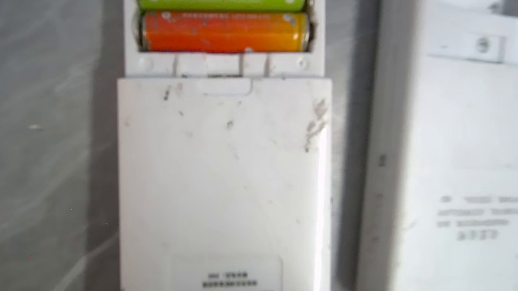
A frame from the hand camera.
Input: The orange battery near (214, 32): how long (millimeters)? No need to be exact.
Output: 42 mm, roughly.
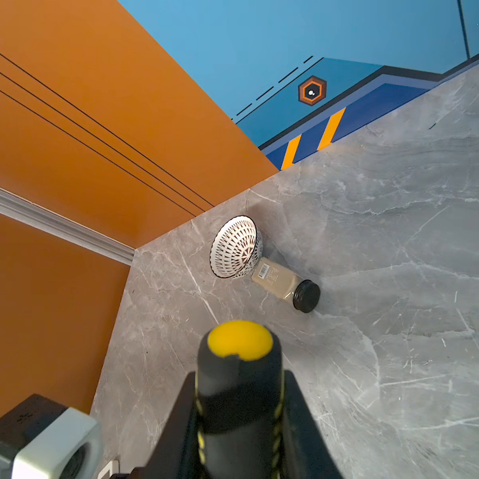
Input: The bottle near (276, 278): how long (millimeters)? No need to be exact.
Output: 106 mm, roughly.
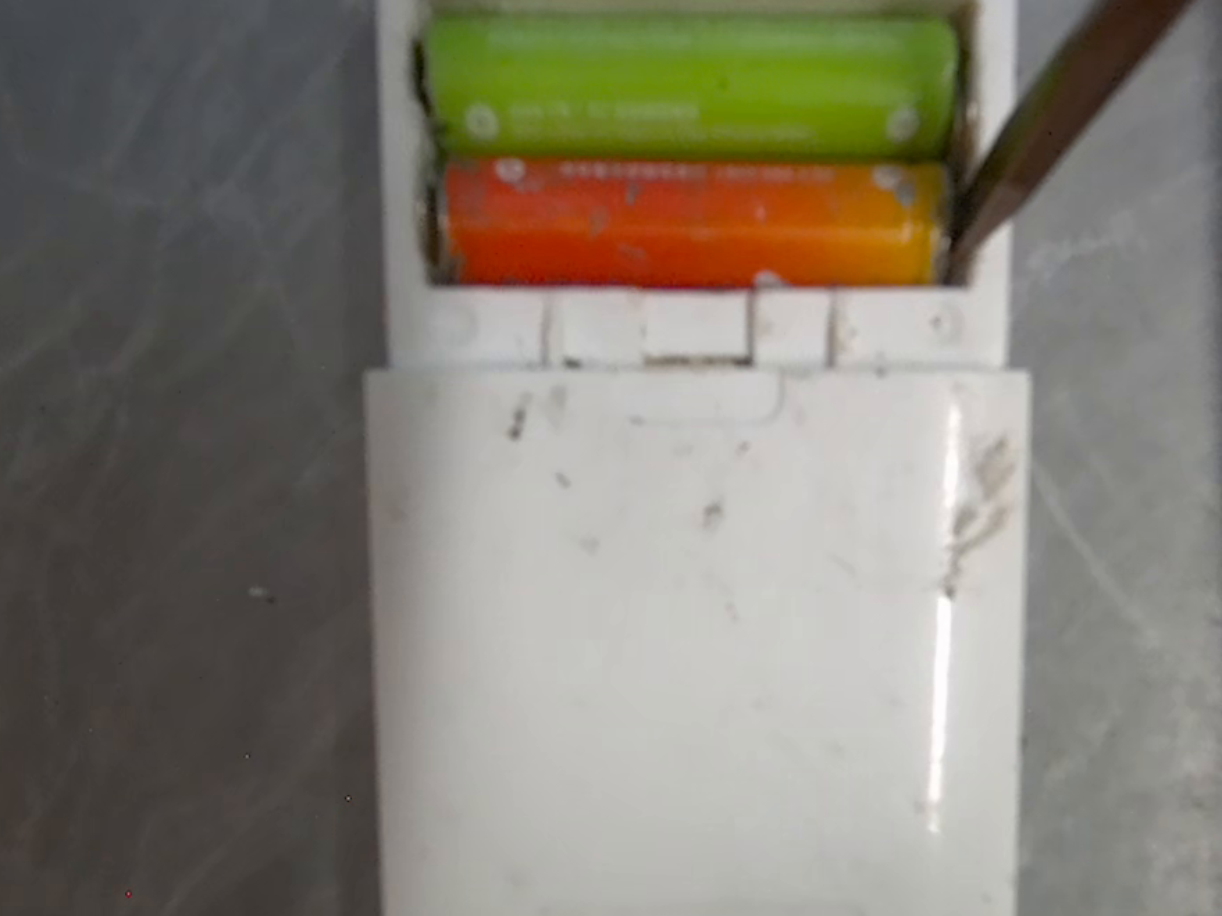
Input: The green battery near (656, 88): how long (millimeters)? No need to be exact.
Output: 43 mm, roughly.
